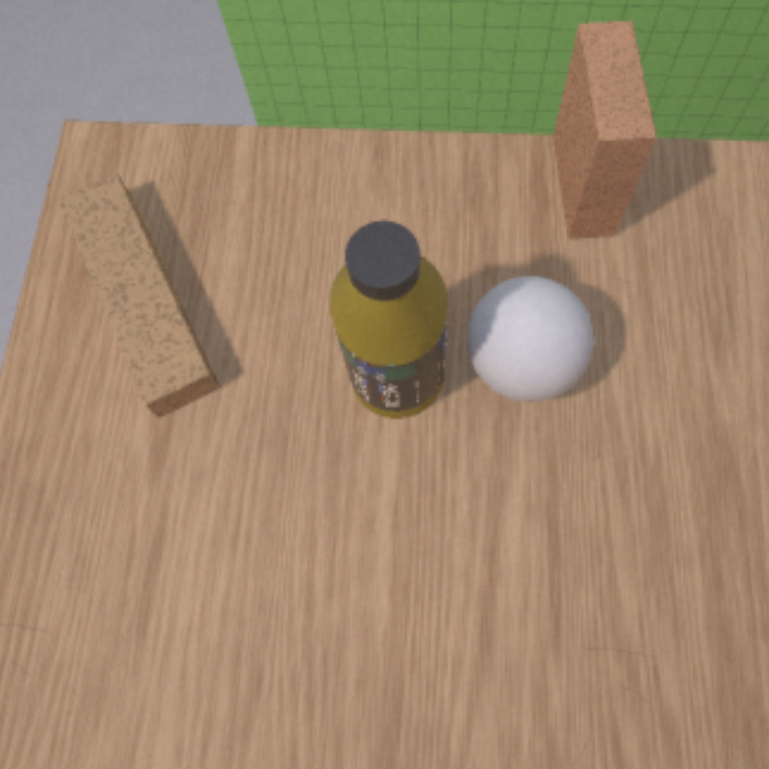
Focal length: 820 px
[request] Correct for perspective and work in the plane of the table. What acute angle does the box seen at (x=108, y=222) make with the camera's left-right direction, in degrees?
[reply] Approximately 63°
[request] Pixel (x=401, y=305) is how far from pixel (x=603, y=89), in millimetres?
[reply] Approximately 164 mm
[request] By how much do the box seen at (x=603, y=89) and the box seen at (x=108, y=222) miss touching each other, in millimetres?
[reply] Approximately 222 mm
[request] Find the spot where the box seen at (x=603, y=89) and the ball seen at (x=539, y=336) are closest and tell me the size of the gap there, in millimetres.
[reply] Approximately 50 mm
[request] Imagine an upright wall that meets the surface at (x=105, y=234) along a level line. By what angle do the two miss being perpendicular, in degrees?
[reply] Approximately 0°
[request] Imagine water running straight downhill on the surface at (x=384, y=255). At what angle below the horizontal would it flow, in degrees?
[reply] Approximately 0°
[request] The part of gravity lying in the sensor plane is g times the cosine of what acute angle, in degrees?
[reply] Approximately 72°
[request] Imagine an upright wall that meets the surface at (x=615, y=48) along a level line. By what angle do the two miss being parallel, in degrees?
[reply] Approximately 90°
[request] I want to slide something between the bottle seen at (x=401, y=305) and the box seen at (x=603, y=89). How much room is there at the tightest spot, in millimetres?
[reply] Approximately 106 mm
